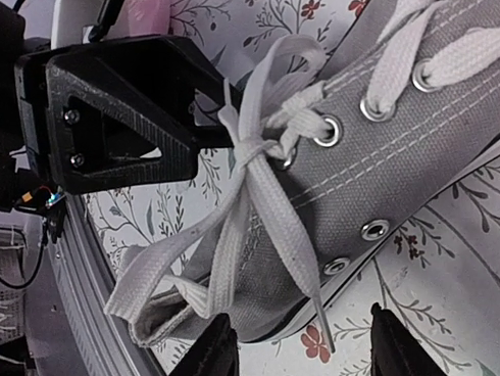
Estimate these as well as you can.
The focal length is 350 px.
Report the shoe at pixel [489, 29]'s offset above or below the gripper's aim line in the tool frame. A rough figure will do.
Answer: It's 82 mm up.
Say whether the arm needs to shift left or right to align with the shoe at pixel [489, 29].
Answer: Going by the photo, right.
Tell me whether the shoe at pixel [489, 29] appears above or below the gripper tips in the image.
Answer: In the image, the shoe at pixel [489, 29] is above the gripper tips.
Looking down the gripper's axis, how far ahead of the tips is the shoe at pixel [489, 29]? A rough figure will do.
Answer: 19 mm forward.
